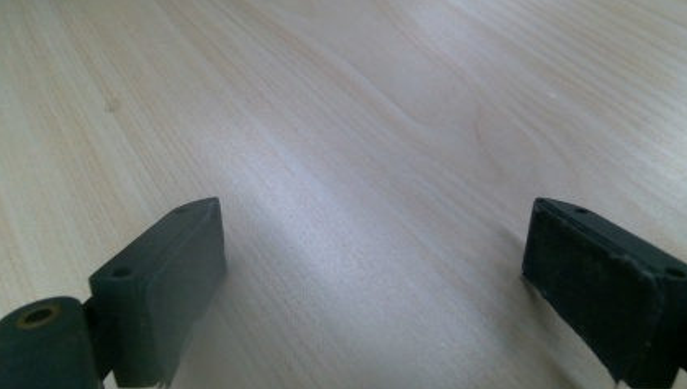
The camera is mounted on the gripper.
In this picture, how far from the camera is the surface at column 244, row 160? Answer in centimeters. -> 11.9cm.
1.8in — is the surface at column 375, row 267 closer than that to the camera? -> No.
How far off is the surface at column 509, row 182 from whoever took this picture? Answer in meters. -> 0.114m.
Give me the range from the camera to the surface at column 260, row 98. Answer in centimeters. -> 13.2cm.
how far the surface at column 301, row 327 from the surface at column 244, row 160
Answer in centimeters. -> 5.7cm.
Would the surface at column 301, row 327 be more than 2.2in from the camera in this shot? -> Yes.
